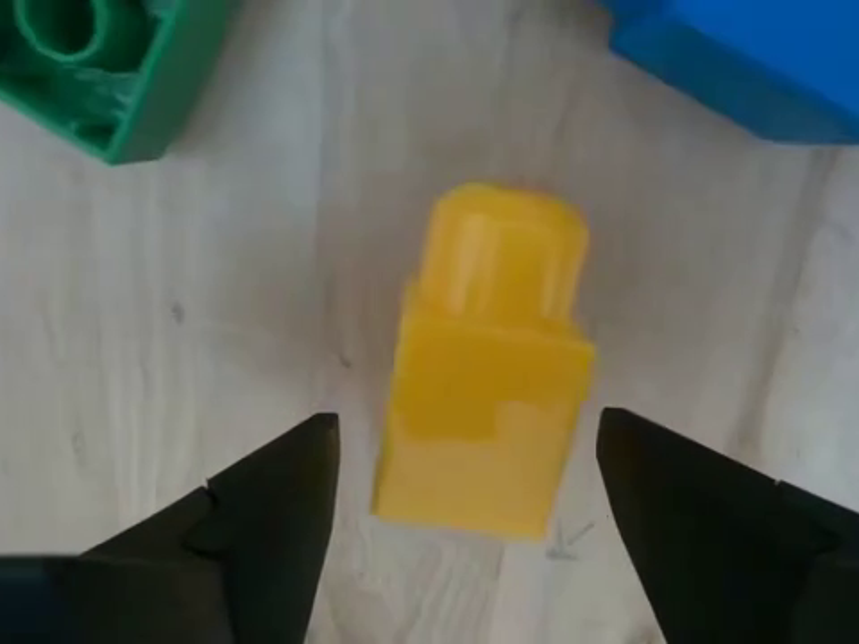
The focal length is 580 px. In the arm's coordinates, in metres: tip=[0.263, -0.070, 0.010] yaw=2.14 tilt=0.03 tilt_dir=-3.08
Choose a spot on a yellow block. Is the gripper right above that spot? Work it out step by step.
Yellow block: at (485, 367)
Where the gripper would land: (466, 429)
Offset right in the image: about 0.002 m
Offset up in the image: about 0.019 m
Image right, in the arm's axes = (cos(yaw), sin(yaw)) = (cos(2.14), sin(2.14)) = (-0.539, 0.842)
Image up, in the arm's axes = (-sin(yaw), cos(yaw)) = (-0.842, -0.539)
Move = offset right * image right + offset up * image up = 0.002 * (-0.539, 0.842) + 0.019 * (-0.842, -0.539) = (-0.017, -0.009) m
Target = tip + move = (0.263, -0.070) + (-0.017, -0.009) = (0.246, -0.079) m
Distance to move = sqrt((-0.017)^2 + (-0.009)^2) = 0.019 m
Lined up (within 0.02 m)? 0.019 < 0.02, so yes
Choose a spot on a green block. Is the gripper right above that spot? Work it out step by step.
Green block: at (77, 63)
Where the gripper would land: (466, 429)
Offset right in the image: about -0.060 m
Offset up in the image: about 0.064 m
Image right, in the arm's axes = (cos(yaw), sin(yaw)) = (cos(2.14), sin(2.14)) = (-0.539, 0.842)
Image up, in the arm's axes = (-sin(yaw), cos(yaw)) = (-0.842, -0.539)
Move = offset right * image right + offset up * image up = -0.060 * (-0.539, 0.842) + 0.064 * (-0.842, -0.539) = (-0.022, -0.085) m
Target = tip + move = (0.263, -0.070) + (-0.022, -0.085) = (0.241, -0.155) m
Distance to move = sqrt((-0.022)^2 + (-0.085)^2) = 0.088 m
Lined up (within 0.02 m)? 0.088 >= 0.02, so no
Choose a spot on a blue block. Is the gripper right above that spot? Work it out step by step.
Blue block: at (784, 63)
Where the gripper would land: (466, 429)
Offset right in the image: about 0.041 m
Offset up in the image: about 0.062 m
Image right, in the arm's axes = (cos(yaw), sin(yaw)) = (cos(2.14), sin(2.14)) = (-0.539, 0.842)
Image up, in the arm's axes = (-sin(yaw), cos(yaw)) = (-0.842, -0.539)
Move = offset right * image right + offset up * image up = 0.041 * (-0.539, 0.842) + 0.062 * (-0.842, -0.539) = (-0.074, 0.001) m
Target = tip + move = (0.263, -0.070) + (-0.074, 0.001) = (0.189, -0.069) m
Distance to move = sqrt((-0.074)^2 + 0.001^2) = 0.074 m
Lined up (within 0.02 m)? 0.074 >= 0.02, so no
